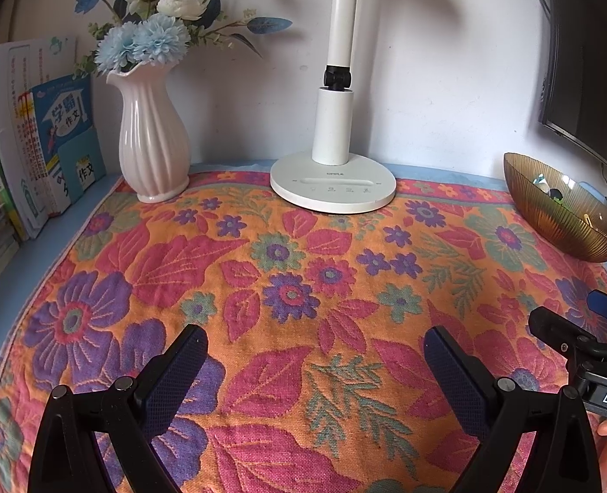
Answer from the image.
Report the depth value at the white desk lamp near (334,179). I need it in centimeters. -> About 30.2 centimeters.
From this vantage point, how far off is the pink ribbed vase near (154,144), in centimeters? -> Its depth is about 24.0 centimeters.
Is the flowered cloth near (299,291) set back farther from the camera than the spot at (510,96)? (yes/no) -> No.
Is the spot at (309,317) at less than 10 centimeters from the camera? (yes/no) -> No.
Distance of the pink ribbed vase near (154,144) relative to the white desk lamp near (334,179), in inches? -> Just about 8.2 inches.
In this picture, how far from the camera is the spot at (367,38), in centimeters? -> Maybe 29.5 centimeters.
